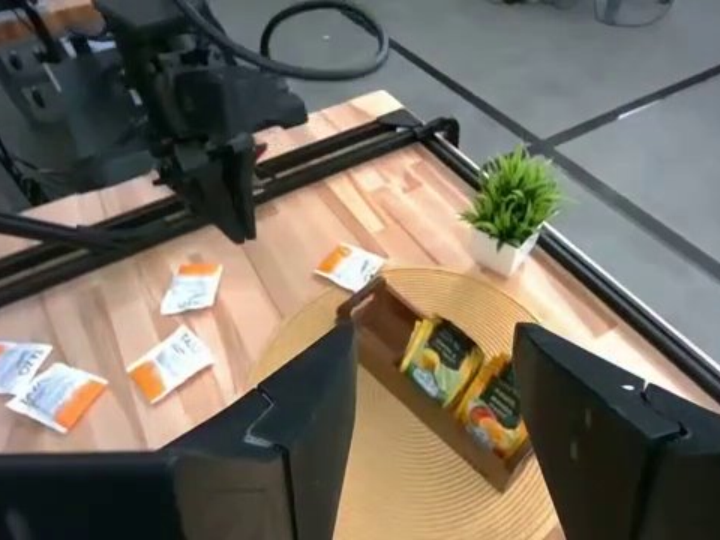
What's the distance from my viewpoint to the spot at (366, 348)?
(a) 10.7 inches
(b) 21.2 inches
(b)
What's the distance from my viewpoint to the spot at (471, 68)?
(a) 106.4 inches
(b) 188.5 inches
(a)
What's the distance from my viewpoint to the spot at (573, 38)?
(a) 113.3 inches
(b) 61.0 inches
(a)
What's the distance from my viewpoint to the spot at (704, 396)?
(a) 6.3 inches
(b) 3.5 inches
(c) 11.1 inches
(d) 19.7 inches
(d)
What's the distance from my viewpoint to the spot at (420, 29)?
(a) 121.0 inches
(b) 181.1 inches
(a)
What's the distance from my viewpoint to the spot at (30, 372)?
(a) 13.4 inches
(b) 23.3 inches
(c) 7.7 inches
(b)
